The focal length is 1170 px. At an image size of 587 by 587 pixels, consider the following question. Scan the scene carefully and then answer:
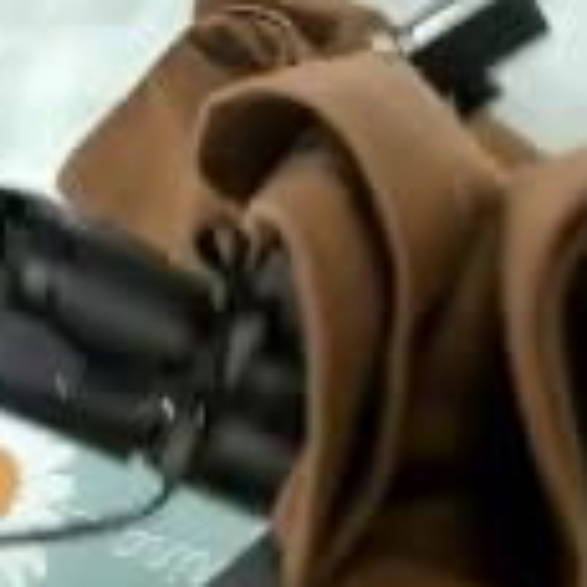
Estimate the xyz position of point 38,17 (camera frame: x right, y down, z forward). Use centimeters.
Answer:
(-14.5, -15.7, 67.2)

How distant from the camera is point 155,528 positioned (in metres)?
0.560

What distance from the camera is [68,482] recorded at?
0.600m

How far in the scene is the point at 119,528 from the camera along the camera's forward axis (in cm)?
57.3

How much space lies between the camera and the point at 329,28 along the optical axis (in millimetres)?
531

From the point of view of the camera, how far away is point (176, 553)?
549 mm

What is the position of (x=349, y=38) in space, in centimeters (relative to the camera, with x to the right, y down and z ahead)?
(2.5, -11.4, 52.5)

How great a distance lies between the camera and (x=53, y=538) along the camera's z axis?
1.964ft

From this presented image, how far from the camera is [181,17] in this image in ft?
1.981

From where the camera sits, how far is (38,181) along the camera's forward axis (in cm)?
65.0

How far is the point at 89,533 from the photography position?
0.584 m
